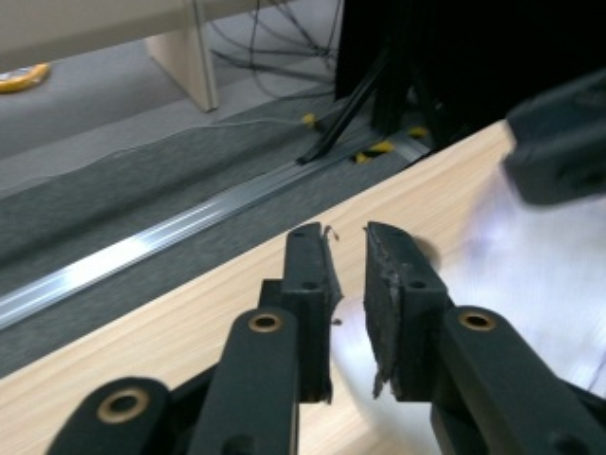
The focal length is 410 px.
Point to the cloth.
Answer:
(572,275)

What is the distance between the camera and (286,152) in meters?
1.440

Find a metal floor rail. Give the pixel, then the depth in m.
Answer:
(99, 264), 1.098 m

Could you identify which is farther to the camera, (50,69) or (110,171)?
(50,69)

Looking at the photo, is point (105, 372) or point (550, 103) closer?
point (550, 103)

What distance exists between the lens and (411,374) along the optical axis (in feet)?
0.241

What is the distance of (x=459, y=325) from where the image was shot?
0.212 feet

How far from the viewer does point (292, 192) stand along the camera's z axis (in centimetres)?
132.1

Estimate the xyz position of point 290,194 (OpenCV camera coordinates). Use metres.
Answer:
(-0.038, -0.106, 1.316)

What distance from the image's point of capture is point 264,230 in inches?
47.81

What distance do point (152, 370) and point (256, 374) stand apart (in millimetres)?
256

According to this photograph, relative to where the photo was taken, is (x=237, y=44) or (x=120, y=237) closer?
(x=120, y=237)

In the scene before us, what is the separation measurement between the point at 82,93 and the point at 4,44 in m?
0.564

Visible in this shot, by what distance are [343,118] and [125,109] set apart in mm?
866

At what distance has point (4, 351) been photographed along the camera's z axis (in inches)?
37.21

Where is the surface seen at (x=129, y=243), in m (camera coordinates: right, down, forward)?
(-0.479, 0.045, 1.148)

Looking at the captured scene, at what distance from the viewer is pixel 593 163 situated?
131 mm

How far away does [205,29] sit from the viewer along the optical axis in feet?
4.606

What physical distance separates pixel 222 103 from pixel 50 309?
97.6cm
